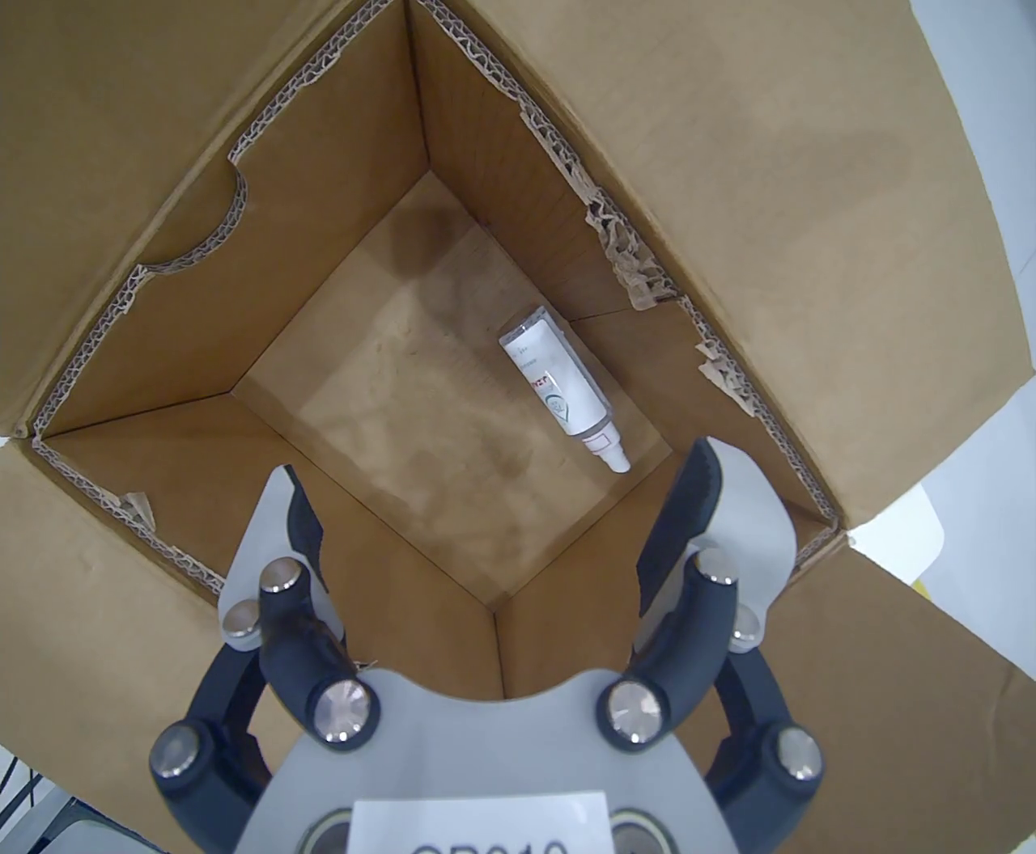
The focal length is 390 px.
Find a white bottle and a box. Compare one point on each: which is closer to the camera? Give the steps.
White bottle: at (541, 351), depth ≈ 26.9 cm
Box: at (278, 230), depth ≈ 17.9 cm
Comparison: 17.9 < 26.9
Closer to the camera: box
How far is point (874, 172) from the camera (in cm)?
13.0
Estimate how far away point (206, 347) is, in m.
0.209
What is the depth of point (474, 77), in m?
0.132
